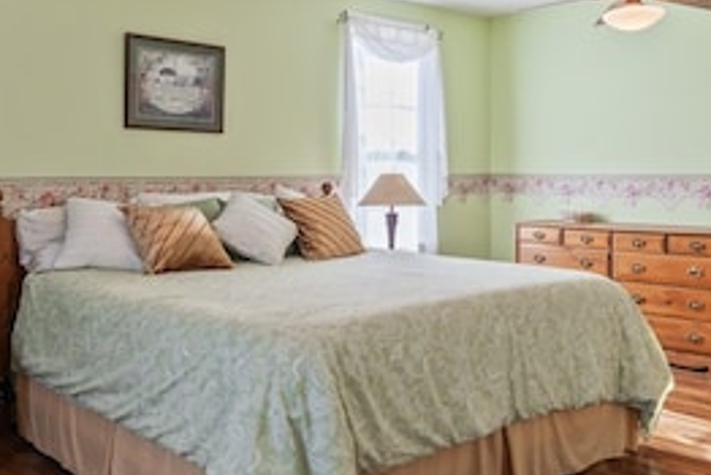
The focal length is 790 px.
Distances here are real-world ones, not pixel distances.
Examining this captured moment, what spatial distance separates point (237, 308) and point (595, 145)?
3607mm

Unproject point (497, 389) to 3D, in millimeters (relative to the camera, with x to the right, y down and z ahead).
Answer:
(495, 512, 2746)

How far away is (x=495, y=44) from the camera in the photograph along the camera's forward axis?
237 inches

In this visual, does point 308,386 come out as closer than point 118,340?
Yes

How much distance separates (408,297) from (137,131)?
2115mm

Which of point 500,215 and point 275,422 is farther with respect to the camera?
point 500,215

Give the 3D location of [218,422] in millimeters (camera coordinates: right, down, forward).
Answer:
(-392, 529, 2398)

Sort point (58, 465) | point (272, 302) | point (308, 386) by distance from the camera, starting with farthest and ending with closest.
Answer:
point (58, 465), point (272, 302), point (308, 386)

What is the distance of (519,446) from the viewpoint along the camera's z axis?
2.87 metres

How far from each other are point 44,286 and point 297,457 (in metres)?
1.73

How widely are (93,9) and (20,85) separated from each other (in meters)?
0.54

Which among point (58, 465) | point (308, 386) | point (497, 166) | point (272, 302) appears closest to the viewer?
point (308, 386)

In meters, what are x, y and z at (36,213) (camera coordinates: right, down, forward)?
(-1.43, -0.12, 3.67)

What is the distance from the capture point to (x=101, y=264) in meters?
3.57

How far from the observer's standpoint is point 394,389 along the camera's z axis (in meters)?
2.42

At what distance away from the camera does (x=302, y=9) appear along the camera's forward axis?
4840mm

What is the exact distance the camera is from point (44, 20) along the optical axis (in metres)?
3.84

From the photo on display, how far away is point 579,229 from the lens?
5084 millimetres

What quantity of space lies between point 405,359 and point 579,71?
369cm

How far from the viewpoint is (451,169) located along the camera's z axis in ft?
19.2

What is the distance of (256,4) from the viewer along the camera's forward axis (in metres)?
4.61

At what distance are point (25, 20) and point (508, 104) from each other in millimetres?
3521

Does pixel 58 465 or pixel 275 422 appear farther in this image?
pixel 58 465
